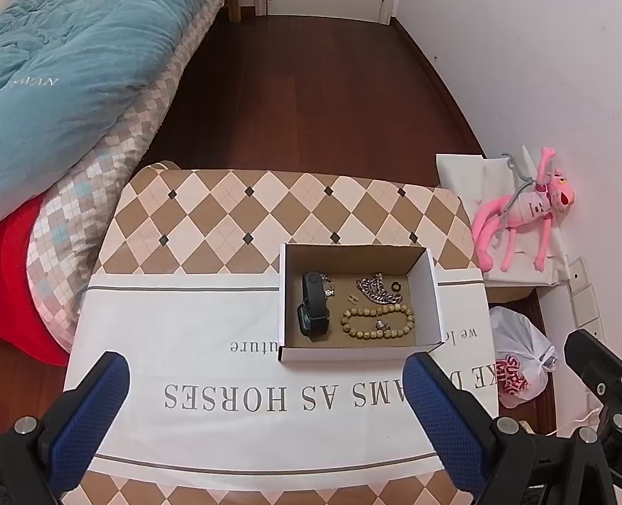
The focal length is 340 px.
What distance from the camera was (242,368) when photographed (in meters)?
0.368

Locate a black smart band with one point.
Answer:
(312, 305)

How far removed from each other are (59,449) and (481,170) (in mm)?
1085

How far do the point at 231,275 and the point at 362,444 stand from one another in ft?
0.884

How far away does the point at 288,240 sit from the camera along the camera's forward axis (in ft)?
1.514

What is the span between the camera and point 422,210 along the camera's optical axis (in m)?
0.514

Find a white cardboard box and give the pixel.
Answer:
[431, 290]

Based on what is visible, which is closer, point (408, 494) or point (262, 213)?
point (408, 494)

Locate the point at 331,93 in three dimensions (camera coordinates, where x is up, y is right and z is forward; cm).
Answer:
(72.4, 11.1, 141.0)

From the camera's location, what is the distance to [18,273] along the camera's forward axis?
0.348 metres

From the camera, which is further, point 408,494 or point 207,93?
point 207,93

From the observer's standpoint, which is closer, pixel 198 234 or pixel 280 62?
pixel 198 234

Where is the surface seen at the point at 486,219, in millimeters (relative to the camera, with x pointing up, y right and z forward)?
(92, 487, 831)

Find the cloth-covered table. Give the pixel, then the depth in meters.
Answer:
[207,339], 0.380 meters

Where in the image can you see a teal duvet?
[33, 105]

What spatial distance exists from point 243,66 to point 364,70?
2.064 feet

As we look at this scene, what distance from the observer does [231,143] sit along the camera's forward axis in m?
1.184

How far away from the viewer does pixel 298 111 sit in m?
1.318

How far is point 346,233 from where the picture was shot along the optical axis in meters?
0.478

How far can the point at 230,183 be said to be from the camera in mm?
502

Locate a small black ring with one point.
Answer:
(396, 286)

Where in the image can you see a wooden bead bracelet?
(377,324)

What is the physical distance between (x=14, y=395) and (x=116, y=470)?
715mm
